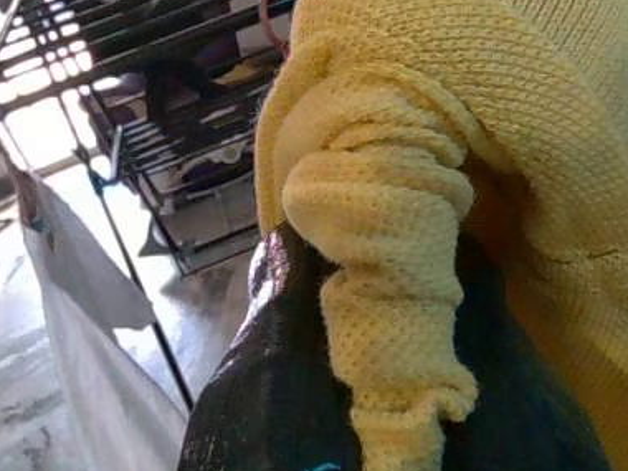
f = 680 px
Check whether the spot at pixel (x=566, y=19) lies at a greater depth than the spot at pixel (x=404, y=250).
yes
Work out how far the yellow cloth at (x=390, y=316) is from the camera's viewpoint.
~6.0cm
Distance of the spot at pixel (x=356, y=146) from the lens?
~6.5cm
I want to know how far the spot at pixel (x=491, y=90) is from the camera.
~6.8cm
